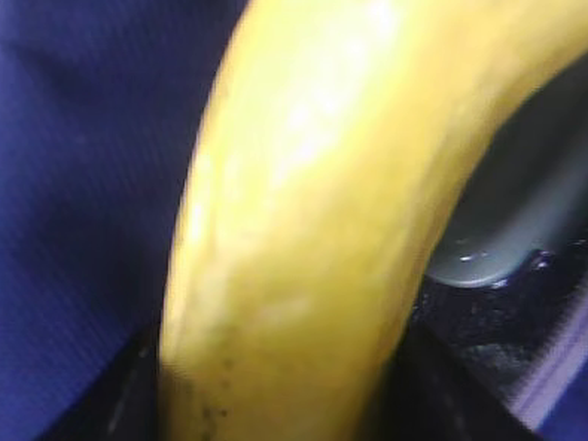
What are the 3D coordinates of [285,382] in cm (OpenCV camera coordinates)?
(-0.1, 2.1, 9.4)

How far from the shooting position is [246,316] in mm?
92

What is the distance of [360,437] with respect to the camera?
100 mm

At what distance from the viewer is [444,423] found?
8.8 centimetres

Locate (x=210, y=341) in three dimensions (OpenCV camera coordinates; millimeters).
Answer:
(-11, 16, 95)

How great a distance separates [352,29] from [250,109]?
15 millimetres

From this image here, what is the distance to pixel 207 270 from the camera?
0.09m

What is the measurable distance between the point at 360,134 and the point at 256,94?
0.044 ft

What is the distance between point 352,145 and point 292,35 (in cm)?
1.4

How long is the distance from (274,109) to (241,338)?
3.0cm

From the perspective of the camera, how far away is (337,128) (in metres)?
0.08

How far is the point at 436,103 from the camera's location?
84 millimetres

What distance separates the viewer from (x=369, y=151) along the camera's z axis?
3.33 inches

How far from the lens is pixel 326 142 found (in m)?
0.09

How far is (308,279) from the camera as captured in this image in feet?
0.29

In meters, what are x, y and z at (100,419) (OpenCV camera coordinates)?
(-0.023, 0.024, 0.087)

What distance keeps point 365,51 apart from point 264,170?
0.060 feet
